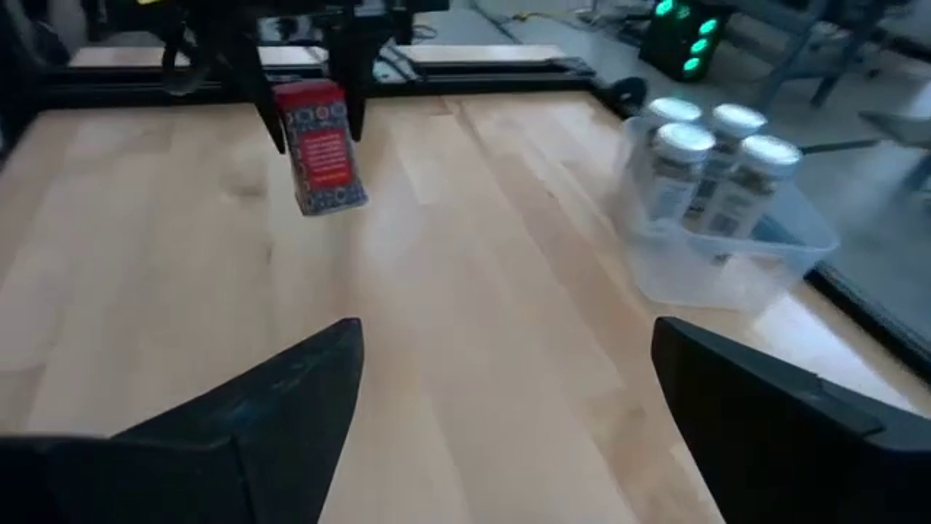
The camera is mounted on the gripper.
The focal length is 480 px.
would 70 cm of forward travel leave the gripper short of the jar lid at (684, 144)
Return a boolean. false
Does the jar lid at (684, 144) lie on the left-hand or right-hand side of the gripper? right
